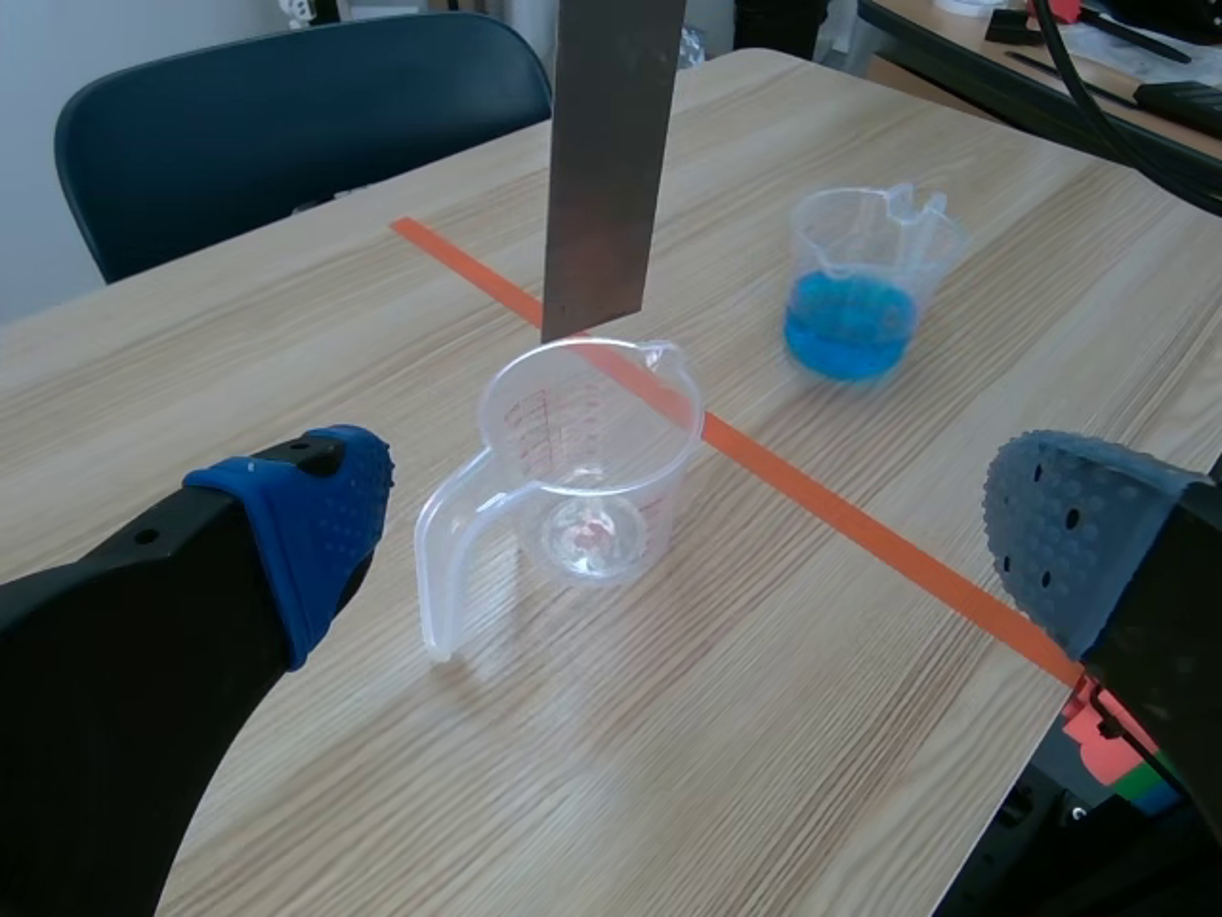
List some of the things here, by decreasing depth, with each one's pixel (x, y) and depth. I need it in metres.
- dark blue chair: [168, 159]; 0.591 m
- clear plastic measuring cup: [867, 264]; 0.399 m
- clear plastic measuring cup: [589, 444]; 0.375 m
- orange tape strip: [959, 593]; 0.358 m

